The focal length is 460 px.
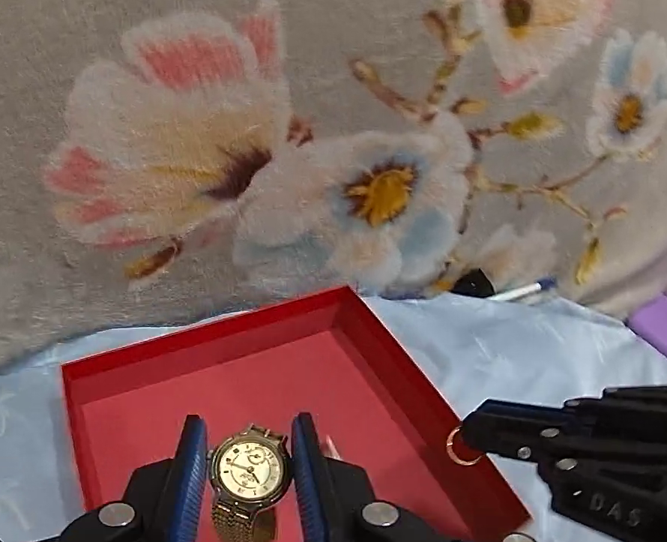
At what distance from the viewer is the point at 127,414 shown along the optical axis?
1.031ft

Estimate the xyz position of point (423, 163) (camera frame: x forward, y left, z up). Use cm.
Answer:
(38.3, -7.9, 9.1)

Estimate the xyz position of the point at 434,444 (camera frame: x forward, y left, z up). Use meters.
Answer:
(0.321, -0.079, -0.126)

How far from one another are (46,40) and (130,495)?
264 millimetres

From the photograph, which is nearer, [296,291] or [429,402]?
[429,402]

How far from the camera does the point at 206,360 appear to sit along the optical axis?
14.04 inches

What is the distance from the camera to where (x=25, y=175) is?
261 mm

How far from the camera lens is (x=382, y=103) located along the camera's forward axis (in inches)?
12.98

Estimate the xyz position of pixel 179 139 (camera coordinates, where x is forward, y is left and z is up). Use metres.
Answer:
(0.295, 0.102, 0.092)

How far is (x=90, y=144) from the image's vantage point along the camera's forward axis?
0.269 m

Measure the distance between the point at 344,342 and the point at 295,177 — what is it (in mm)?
149

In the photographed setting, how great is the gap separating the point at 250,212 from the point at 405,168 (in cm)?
13.4

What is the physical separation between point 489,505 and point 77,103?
0.379 m

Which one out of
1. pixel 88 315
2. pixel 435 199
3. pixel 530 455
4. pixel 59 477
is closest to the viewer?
pixel 530 455

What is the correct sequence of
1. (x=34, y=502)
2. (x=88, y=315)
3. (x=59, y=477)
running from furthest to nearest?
(x=88, y=315) → (x=59, y=477) → (x=34, y=502)

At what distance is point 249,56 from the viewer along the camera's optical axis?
10.82 inches

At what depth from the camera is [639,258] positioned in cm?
51.7

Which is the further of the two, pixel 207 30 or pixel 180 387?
pixel 180 387

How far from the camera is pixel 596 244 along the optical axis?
1.759 feet

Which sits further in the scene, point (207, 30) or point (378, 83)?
point (378, 83)

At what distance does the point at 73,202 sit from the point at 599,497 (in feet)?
1.131

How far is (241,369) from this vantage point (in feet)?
1.198

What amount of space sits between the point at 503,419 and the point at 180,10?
0.282m
